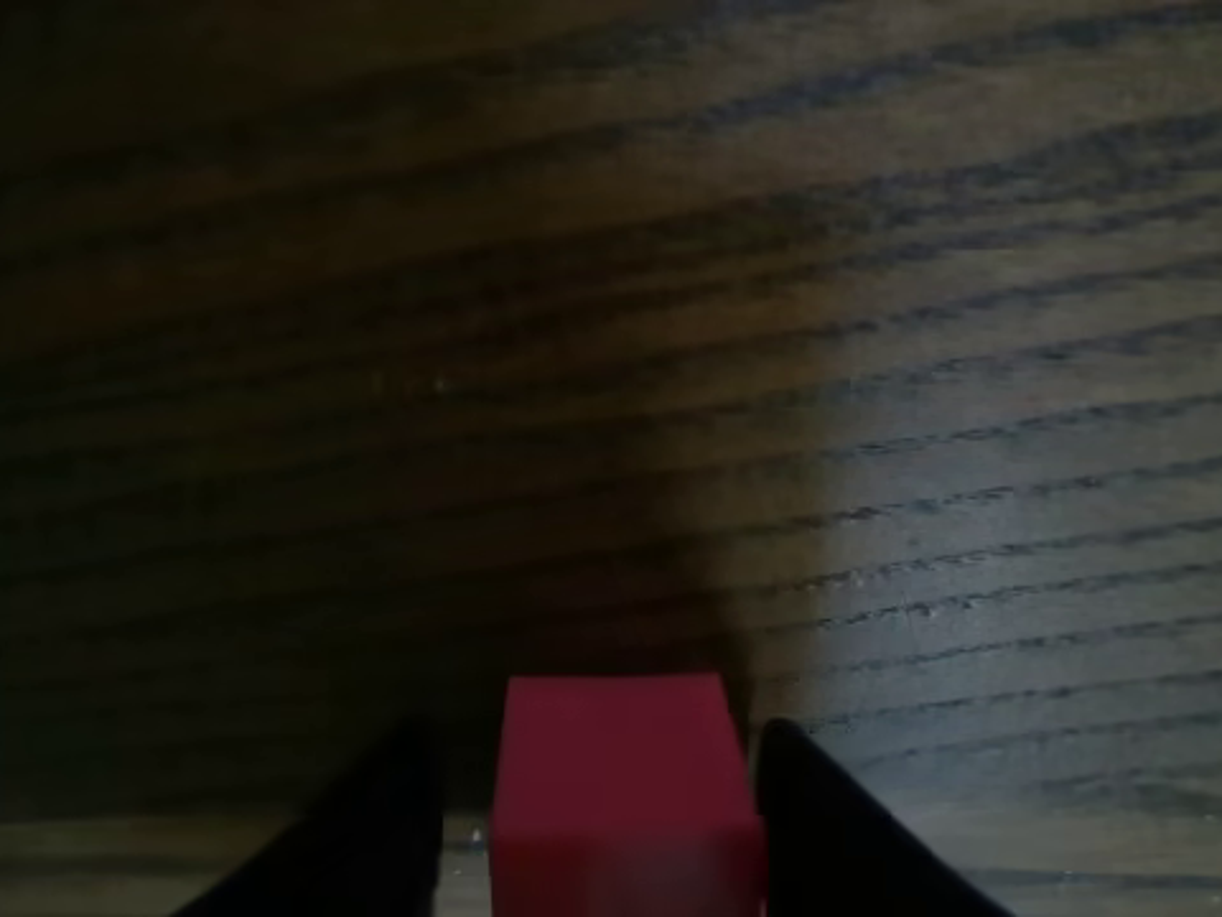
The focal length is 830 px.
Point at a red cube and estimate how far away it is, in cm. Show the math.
Position in the image: (625, 818)
Opposite edges: (497, 796), (749, 796)
Apparent size = 749 - 497 = 252 px
Actual size: about 2.4 cm
Distance = focal length * actual size / apparent size = 830 * 2.4 / 252 = 7.9 cm
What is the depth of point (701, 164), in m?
0.086
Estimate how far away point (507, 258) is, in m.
0.087
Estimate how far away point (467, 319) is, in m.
0.089
